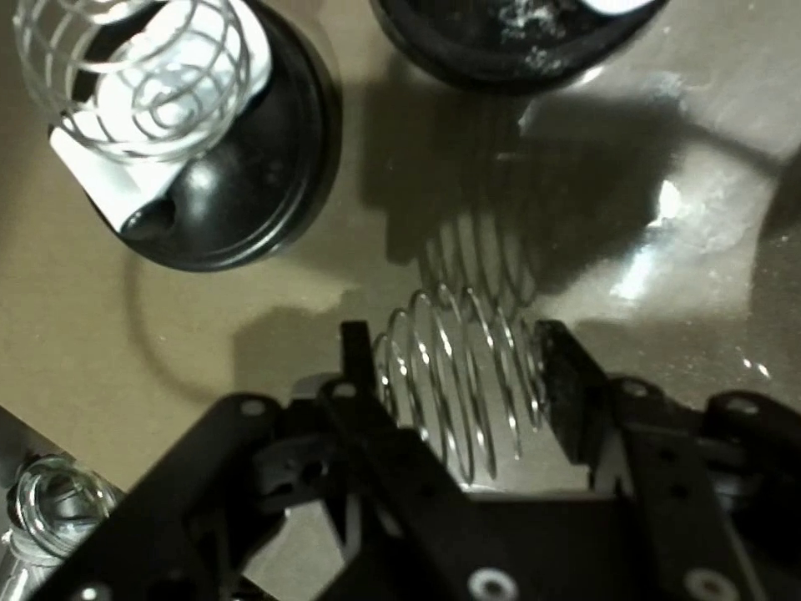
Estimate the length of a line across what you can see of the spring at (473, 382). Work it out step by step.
Physical span ≈ 5.8 cm
Opposite edges: (396, 309), (520, 427)
Span in the image = √((520 - 396)² + (427 - 309)²) = 171 px
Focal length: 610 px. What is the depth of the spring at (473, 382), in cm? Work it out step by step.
Distance from the camera = focal length · physical span / span in the image = 610 · 5.8 / 171 = 20.7 cm
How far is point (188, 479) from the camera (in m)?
0.097
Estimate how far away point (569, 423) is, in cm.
14.4
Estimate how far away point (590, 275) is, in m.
0.198
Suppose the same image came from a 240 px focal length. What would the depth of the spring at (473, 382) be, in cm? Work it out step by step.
Distance from the camera = focal length · physical span / span in the image = 240 · 5.8 / 171 = 8.1 cm
